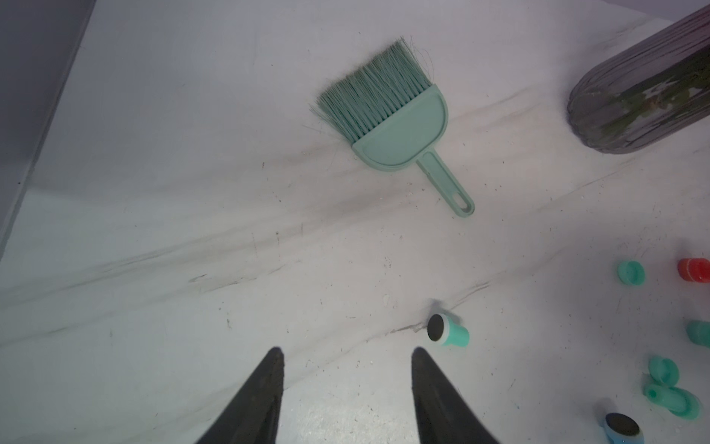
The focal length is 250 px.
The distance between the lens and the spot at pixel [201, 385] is 8.8 inches.
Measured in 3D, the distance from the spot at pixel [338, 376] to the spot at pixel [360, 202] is 6.2 inches.
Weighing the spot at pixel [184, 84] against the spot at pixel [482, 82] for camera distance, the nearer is the spot at pixel [184, 84].
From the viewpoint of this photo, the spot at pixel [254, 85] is 10.6 inches away.
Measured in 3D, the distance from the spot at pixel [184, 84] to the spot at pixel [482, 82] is 13.3 inches.
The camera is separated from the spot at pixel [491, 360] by 10.3 inches.
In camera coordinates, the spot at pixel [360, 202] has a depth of 10.5 inches.
